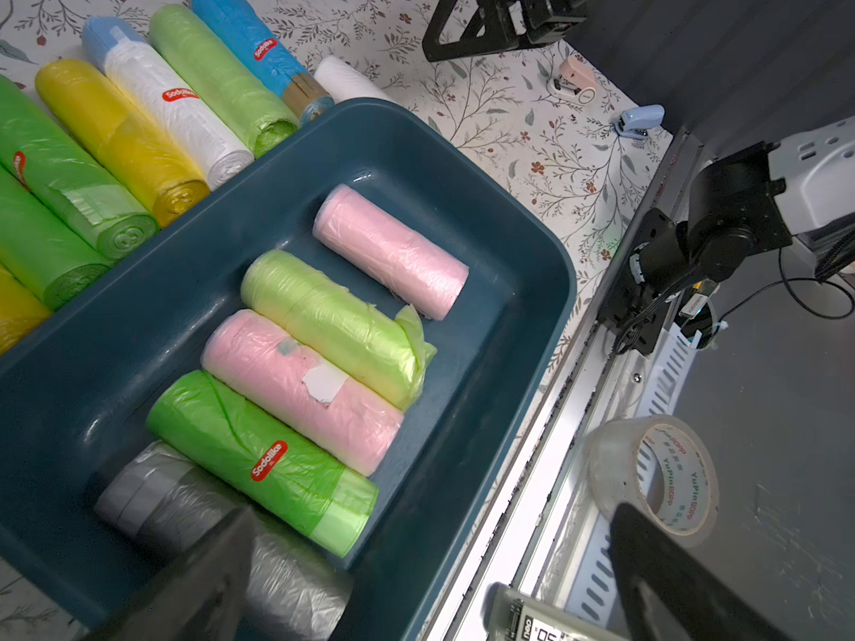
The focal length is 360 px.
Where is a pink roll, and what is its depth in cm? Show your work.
Position in the image: (410, 265)
Edges: (322, 205), (456, 297)
Size in pixels = sqrt((456 - 322)^2 + (297 - 205)^2) = 163 px
True size: about 13.0 cm
Distance from the camera = focal length * true size / size in pixels = 360 * 13.0 / 163 = 28.7 cm
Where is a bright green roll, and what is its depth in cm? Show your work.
Position in the image: (246, 105)
Edges: (200, 96), (237, 60)
Size in pixels = sqrt((237 - 200)^2 + (96 - 60)^2) = 52 px
True size: about 4.6 cm
Distance from the camera = focal length * true size / size in pixels = 360 * 4.6 / 52 = 31.8 cm
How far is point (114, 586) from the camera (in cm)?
17.2
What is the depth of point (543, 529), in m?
0.302
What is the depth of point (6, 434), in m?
0.183
